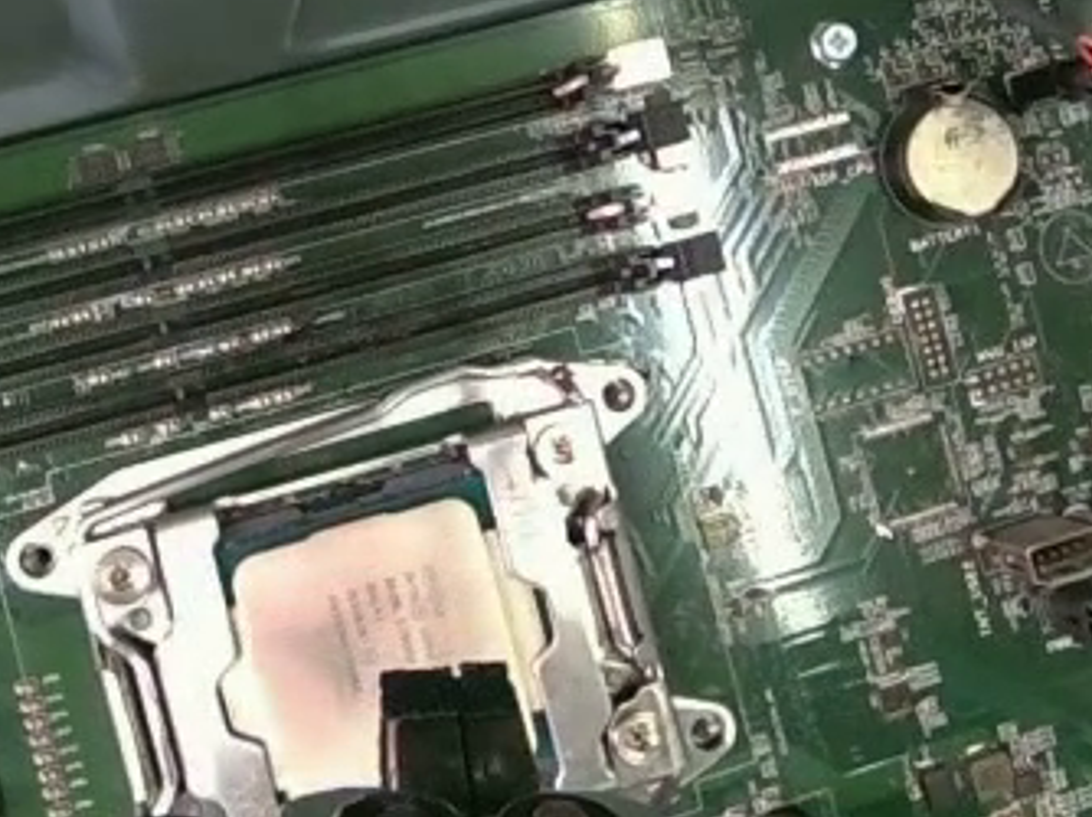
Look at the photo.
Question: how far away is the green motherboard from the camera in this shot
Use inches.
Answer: 8.5

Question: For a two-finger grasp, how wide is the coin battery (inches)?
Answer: 0.9

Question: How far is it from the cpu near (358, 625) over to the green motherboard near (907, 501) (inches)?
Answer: 3.7

